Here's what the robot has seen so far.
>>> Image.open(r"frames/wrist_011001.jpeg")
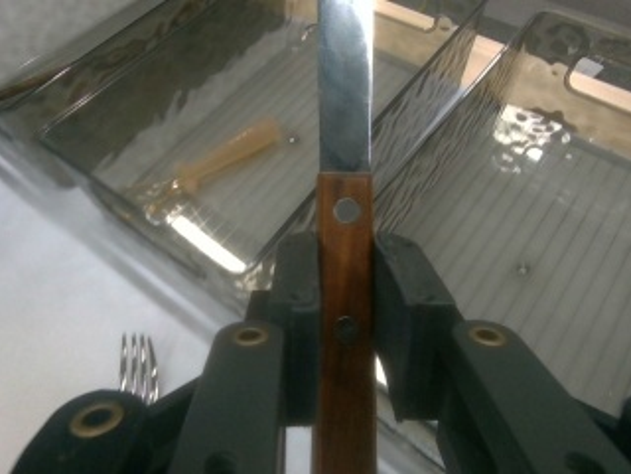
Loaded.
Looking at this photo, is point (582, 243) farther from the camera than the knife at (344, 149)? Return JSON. {"result": true}
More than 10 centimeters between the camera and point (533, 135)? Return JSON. {"result": true}
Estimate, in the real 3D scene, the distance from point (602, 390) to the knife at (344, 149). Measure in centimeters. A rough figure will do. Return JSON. {"result_cm": 22}
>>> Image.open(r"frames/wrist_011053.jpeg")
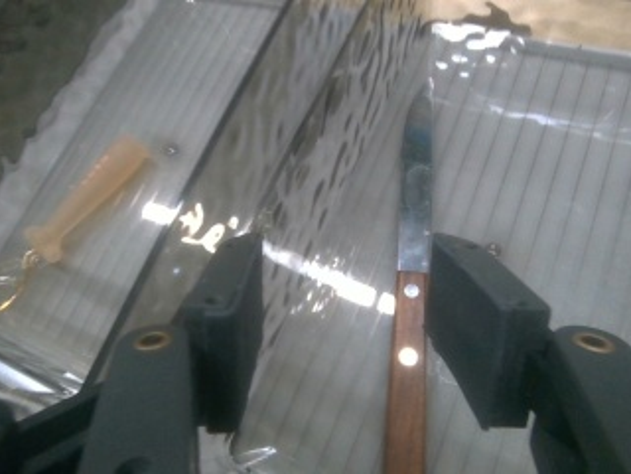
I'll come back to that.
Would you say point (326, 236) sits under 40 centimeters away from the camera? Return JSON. {"result": true}
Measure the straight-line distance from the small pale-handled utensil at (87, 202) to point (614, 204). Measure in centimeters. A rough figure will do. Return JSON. {"result_cm": 26}
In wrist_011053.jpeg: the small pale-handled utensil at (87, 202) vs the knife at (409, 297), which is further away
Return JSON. {"result": "small pale-handled utensil"}
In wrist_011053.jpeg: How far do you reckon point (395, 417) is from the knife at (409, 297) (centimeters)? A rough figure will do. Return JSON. {"result_cm": 5}
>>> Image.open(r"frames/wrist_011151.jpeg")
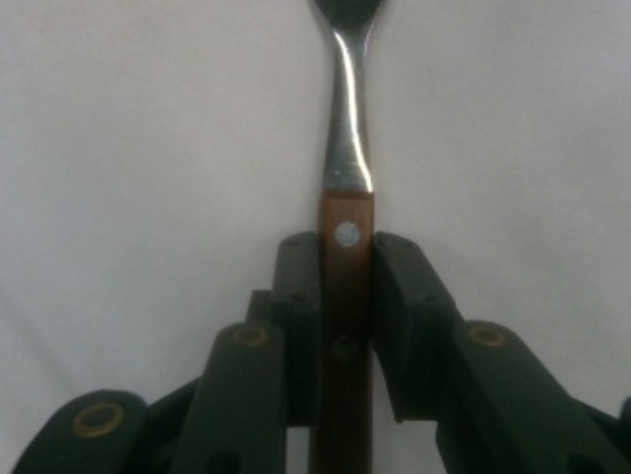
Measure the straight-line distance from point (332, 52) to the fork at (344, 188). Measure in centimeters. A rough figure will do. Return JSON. {"result_cm": 4}
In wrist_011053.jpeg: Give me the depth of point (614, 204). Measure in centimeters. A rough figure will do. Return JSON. {"result_cm": 19}
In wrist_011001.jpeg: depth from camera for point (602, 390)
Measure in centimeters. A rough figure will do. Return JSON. {"result_cm": 23}
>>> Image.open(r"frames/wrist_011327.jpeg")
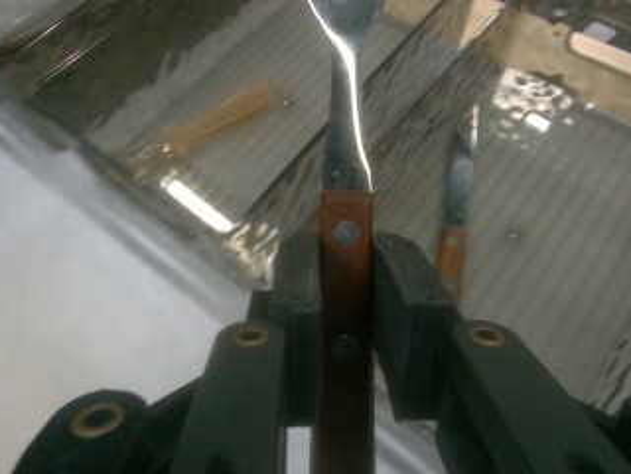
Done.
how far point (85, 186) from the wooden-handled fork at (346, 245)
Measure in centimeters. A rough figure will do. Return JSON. {"result_cm": 27}
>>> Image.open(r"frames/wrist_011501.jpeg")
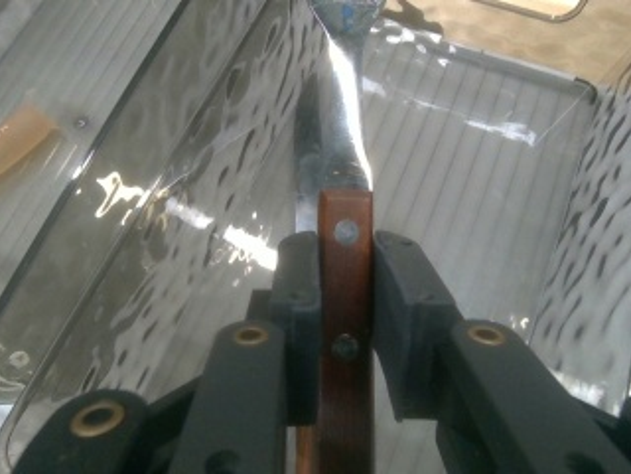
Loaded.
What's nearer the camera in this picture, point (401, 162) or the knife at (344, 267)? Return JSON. {"result": "knife at (344, 267)"}
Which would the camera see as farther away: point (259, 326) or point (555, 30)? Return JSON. {"result": "point (555, 30)"}
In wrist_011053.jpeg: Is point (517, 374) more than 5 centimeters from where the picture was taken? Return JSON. {"result": true}
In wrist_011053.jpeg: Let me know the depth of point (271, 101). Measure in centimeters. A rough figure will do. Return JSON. {"result_cm": 18}
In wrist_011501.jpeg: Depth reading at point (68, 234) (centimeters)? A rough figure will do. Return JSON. {"result_cm": 15}
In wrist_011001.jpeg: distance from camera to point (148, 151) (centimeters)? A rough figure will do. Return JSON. {"result_cm": 31}
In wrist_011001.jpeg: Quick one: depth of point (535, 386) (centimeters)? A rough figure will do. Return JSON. {"result_cm": 6}
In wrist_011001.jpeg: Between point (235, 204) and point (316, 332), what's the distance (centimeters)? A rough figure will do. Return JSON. {"result_cm": 23}
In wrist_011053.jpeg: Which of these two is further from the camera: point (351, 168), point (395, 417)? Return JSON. {"result": "point (351, 168)"}
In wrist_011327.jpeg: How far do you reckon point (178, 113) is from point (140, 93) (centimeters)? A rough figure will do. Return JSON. {"result_cm": 3}
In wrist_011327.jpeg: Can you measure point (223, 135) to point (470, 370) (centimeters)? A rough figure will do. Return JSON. {"result_cm": 28}
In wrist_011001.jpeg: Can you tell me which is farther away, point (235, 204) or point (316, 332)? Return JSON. {"result": "point (235, 204)"}
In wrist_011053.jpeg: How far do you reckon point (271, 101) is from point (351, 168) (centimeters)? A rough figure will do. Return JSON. {"result_cm": 5}
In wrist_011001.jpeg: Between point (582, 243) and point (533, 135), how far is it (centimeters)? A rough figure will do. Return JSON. {"result_cm": 9}
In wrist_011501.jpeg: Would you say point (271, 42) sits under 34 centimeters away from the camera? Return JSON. {"result": true}
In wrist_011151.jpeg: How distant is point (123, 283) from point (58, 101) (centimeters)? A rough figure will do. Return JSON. {"result_cm": 5}
